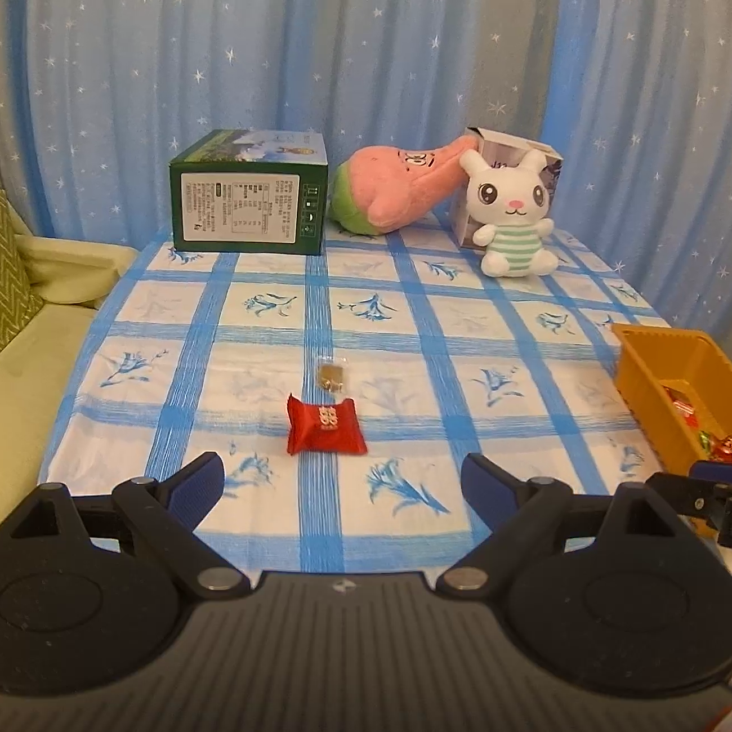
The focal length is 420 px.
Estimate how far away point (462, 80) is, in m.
0.645
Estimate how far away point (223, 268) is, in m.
0.510
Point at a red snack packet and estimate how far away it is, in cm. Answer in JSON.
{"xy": [324, 428], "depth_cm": 30.7}
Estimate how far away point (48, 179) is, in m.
0.923
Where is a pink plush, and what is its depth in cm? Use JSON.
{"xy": [393, 186], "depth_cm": 56.1}
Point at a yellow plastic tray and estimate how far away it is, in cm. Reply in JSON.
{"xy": [687, 362], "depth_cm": 42.7}
